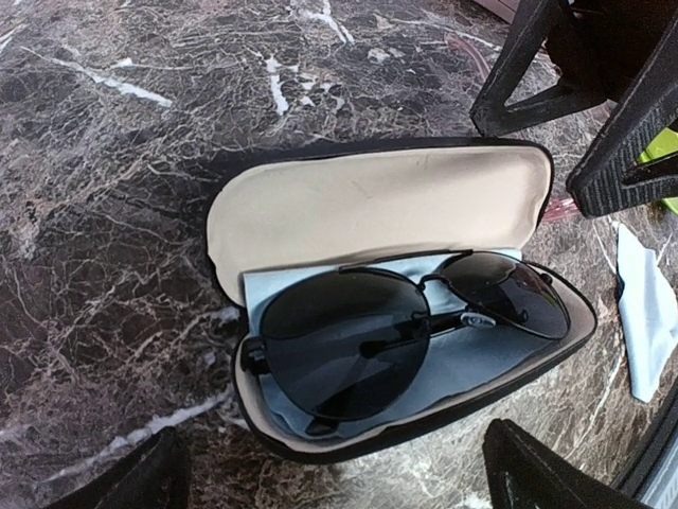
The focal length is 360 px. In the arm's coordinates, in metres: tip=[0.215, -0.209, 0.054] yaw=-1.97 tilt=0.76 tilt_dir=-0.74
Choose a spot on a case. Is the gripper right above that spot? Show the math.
Case: pixel (361, 202)
Where the gripper would land: (338, 448)
Gap right in the image ≈ 0.013 m
Gap up in the image ≈ 0.079 m
Image right, in the arm's axes = (cos(yaw), sin(yaw)) = (cos(-1.97), sin(-1.97)) = (-0.389, -0.921)
Image up, in the arm's axes = (-sin(yaw), cos(yaw)) = (0.921, -0.389)
Move = gap right × image right + gap up × image up = 0.013 × (-0.389, -0.921) + 0.079 × (0.921, -0.389) = (0.068, -0.043) m
Target = tip + move = (0.215, -0.209) + (0.068, -0.043) = (0.283, -0.252) m
Length of the move = √(0.068² + (-0.043)²) = 0.080 m
Lined up (within 0.02 m)? 0.080 ≥ 0.02, so no
